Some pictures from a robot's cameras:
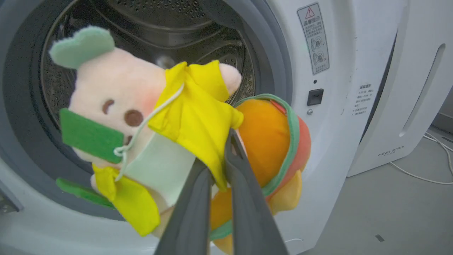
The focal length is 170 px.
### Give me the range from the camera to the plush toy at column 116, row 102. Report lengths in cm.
8.3 cm.

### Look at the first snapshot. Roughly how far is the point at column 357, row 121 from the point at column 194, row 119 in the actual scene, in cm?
27.9 cm.

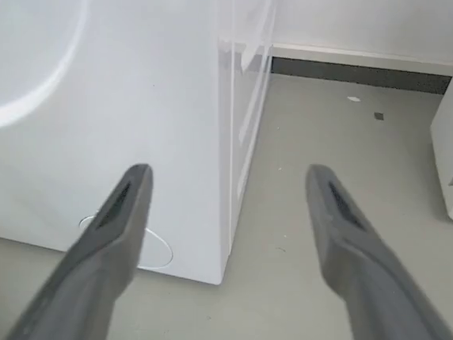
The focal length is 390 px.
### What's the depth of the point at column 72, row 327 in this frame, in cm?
6.7 cm.

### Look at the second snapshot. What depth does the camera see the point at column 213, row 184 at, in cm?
34.0 cm.

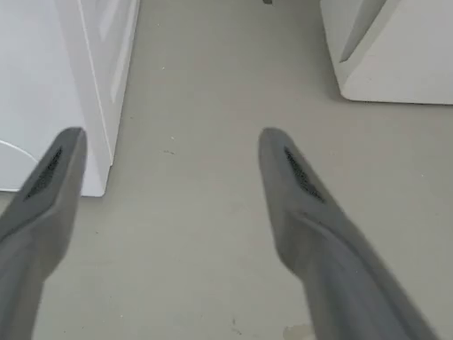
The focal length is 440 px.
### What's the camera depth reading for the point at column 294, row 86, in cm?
64.2 cm.

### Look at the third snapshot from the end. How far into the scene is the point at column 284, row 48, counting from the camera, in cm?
19.4 cm.

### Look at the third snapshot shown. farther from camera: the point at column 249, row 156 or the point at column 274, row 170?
The point at column 249, row 156.

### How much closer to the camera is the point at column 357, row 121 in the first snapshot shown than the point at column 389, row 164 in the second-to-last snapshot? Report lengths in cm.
40.5 cm.

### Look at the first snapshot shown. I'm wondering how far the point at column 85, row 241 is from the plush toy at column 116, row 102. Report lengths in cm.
29.7 cm.

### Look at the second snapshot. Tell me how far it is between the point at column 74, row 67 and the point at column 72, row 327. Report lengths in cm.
24.3 cm.

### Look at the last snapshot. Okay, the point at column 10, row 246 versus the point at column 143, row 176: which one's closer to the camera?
The point at column 10, row 246.

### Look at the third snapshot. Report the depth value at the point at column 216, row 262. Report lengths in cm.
49.4 cm.

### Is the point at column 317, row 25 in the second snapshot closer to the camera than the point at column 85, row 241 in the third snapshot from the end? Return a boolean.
False

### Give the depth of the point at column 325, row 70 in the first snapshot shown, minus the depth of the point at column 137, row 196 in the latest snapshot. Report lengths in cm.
-30.1 cm.

